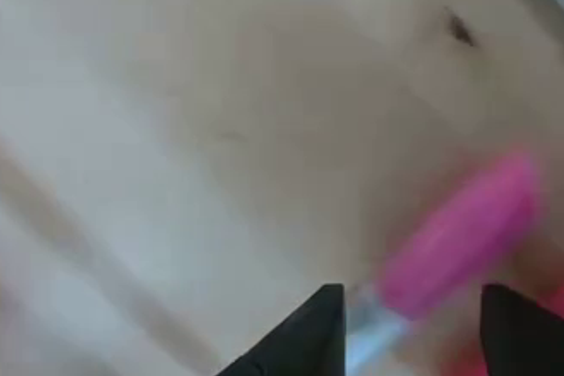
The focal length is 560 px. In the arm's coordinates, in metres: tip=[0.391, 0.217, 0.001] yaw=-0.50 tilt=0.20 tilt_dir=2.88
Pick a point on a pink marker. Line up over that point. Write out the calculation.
Pink marker: at (462, 232)
Where the gripper would land: (414, 294)
Offset right in the image ≈ 0.008 m
Offset up in the image ≈ 0.014 m
Image right, in the arm's axes = (cos(yaw), sin(yaw)) = (cos(-0.50), sin(-0.50)) = (0.878, -0.479)
Image up, in the arm's axes = (-sin(yaw), cos(yaw)) = (0.479, 0.878)
Move = offset right * image right + offset up * image up = 0.008 * (0.878, -0.479) + 0.014 * (0.479, 0.878) = (0.014, 0.008) m
New position = tip + move = (0.391, 0.217) + (0.014, 0.008) = (0.405, 0.225) m
Length of the move = sqrt(0.014^2 + 0.008^2) = 0.016 m
Lined up to begin with (within 0.02 m)? 0.016 < 0.02, so yes
